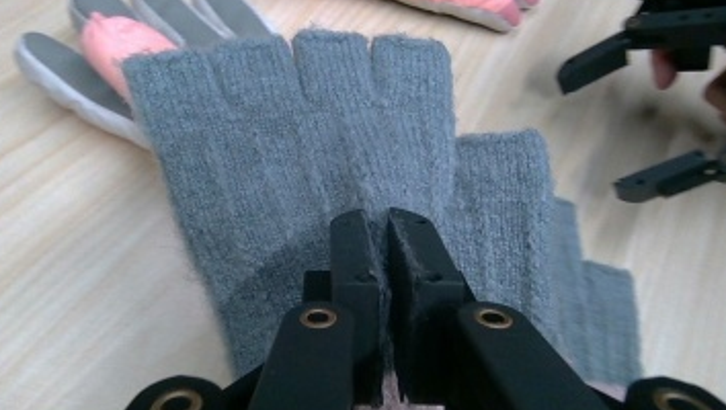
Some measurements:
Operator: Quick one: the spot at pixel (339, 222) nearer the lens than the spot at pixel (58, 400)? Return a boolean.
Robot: true
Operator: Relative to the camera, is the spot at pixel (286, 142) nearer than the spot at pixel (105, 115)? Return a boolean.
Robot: true
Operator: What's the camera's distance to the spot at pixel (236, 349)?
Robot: 125 mm
